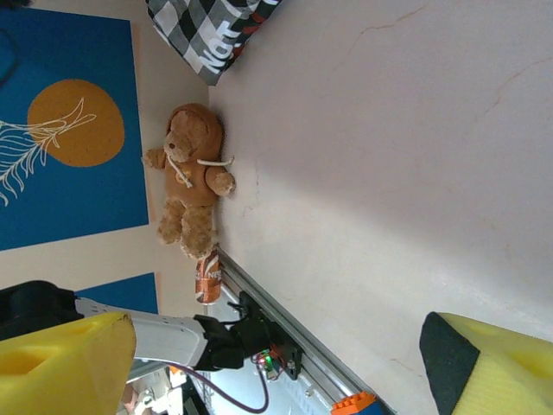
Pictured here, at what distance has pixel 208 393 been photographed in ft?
3.46

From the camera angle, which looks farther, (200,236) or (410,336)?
(200,236)

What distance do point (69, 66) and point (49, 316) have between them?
0.44 m

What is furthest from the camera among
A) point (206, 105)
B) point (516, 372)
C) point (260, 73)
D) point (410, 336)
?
point (206, 105)

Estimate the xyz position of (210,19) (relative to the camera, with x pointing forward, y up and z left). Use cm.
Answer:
(43.7, 24.4, 8.4)

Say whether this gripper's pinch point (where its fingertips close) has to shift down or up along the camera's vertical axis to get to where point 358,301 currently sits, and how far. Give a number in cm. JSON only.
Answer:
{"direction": "down", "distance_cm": 8.1}

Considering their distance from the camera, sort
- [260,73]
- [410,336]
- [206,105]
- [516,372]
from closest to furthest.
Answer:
[516,372]
[410,336]
[260,73]
[206,105]

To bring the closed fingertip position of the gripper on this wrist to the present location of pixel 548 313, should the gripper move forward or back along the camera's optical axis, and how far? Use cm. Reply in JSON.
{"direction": "forward", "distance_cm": 15.2}

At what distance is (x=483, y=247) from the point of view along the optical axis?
27.8 centimetres

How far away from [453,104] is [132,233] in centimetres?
67.7

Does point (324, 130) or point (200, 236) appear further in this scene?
point (200, 236)

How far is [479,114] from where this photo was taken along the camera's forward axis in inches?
10.42

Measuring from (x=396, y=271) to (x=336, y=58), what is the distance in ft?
0.81

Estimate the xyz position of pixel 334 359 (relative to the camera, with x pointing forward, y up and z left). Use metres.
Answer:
(0.473, -0.212, -0.084)

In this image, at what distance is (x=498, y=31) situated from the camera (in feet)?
0.80

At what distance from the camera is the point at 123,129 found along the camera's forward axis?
2.211 ft

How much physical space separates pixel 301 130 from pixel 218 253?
0.42 m

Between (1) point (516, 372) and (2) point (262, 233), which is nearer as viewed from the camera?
(1) point (516, 372)

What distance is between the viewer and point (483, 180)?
270 millimetres

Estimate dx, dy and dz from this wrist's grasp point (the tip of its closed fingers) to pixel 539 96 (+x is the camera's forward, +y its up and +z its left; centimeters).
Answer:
(13.7, 11.0, -18.1)

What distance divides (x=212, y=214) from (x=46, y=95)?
0.39 metres

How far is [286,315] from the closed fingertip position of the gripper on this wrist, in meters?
0.50

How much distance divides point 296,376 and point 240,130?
431mm

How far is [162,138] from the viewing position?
0.72 meters

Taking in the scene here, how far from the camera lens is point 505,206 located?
260 millimetres

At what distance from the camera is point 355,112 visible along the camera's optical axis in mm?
373

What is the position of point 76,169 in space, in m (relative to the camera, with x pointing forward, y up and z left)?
(0.650, 0.073, 0.382)
